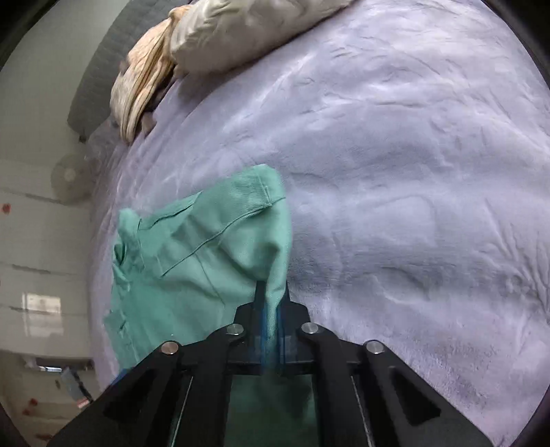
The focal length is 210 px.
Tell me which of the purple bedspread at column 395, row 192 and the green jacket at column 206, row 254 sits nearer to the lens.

The purple bedspread

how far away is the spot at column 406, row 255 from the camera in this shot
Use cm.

7.9 cm

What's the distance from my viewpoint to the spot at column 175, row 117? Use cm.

28.0 cm

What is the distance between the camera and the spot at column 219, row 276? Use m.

0.125 m

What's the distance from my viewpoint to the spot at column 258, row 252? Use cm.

11.0 cm

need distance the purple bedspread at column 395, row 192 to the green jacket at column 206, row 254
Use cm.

11.6 cm

